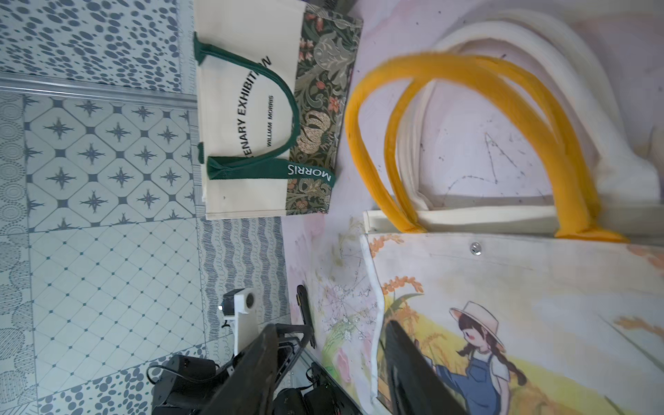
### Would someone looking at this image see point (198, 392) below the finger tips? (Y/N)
Y

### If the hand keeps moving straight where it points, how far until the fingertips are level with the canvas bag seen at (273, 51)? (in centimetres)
35.9 cm

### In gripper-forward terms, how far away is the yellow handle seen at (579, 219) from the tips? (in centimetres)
8.2 cm

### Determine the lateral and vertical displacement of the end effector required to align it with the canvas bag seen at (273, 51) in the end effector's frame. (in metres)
0.090 m left, then 0.124 m up

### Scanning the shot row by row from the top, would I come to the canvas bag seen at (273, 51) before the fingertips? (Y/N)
Y

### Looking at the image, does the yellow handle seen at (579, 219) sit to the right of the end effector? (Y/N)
Y

